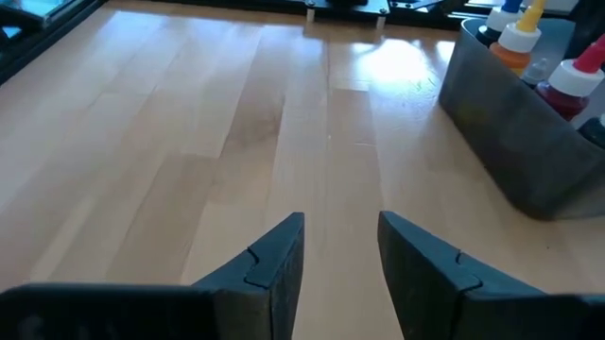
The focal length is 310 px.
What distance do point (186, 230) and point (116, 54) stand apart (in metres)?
0.28

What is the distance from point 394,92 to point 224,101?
0.642ft

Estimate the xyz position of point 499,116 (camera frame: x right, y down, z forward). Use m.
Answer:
(0.175, -0.051, 0.274)

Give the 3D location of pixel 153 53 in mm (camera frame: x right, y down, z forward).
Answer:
(-188, -148, 375)

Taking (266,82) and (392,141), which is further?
(266,82)

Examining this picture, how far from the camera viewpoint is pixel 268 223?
0.753 ft

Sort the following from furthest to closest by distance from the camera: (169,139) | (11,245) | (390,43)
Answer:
(390,43)
(169,139)
(11,245)

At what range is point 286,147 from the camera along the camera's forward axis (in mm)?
284

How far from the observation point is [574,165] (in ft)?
0.71

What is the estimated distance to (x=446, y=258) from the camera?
0.226ft

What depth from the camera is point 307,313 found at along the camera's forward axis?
0.620ft

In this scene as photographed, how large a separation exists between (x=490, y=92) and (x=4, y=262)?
0.40m

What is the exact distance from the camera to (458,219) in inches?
9.71

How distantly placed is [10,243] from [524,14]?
0.43m

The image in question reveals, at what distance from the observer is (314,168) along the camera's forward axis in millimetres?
271

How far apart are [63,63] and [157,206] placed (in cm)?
25.0

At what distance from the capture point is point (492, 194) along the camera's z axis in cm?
26.8

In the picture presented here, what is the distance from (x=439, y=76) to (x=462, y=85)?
85 mm

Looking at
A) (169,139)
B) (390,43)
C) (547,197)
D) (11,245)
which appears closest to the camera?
(11,245)

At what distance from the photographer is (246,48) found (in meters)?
0.40

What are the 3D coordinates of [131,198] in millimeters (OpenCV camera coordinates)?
(-133, 20, 234)

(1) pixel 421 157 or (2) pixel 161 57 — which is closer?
(1) pixel 421 157

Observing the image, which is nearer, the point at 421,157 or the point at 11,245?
the point at 11,245
